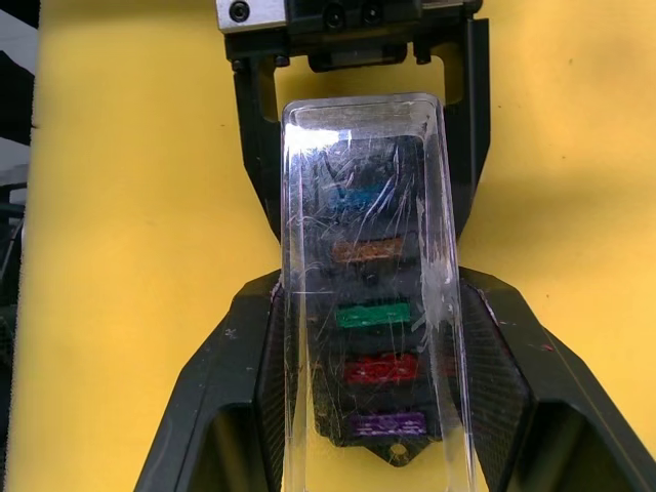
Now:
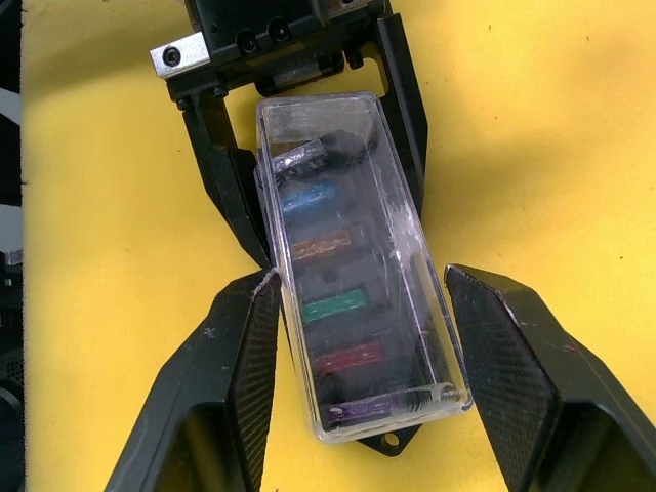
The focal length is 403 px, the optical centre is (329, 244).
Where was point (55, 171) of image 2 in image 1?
[74, 120]
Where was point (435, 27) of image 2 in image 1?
[515, 48]
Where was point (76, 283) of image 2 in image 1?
[86, 248]
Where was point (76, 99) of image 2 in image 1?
[107, 44]
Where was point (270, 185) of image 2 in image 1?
moved
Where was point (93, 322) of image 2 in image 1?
[102, 294]
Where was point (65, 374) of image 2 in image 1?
[62, 346]
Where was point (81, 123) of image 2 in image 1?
[110, 72]
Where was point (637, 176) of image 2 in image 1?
out of view
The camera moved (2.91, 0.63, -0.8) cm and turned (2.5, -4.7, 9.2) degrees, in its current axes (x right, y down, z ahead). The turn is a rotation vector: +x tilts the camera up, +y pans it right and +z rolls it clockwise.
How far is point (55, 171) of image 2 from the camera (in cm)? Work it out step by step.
Same point in image 1: (74, 120)
Lens distortion: small
With the camera's turn undone = (74, 120) rotated by (-2.5, 4.7, -9.2) degrees = (106, 181)
Disparity in x = 106 − 55 = 51 px
Pixels from centre = 106 − 329 = -223 px
Depth = (focal length × move right − pixels from centre × move ahead) ÷ disparity = (403 × 2.91 − (-223) × (-0.8)) ÷ 51 = (1172.73 − 178.4) ÷ 51 = 994.33 ÷ 51 = 19.5 cm
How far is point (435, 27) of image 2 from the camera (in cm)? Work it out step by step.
Same point in image 1: (515, 48)
Lens distortion: small
With the camera's turn undone = (515, 48) rotated by (-2.5, 4.7, -9.2) degrees = (518, 32)
Disparity in x = 518 − 435 = 83 px
Pixels from centre = 518 − 329 = 189 px
Depth = (focal length × move right − pixels from centre × move ahead) ÷ disparity = (403 × 2.91 − 189 × (-0.8)) ÷ 83 = (1172.73 − (-151.2)) ÷ 83 = 1323.93 ÷ 83 = 16.0 cm
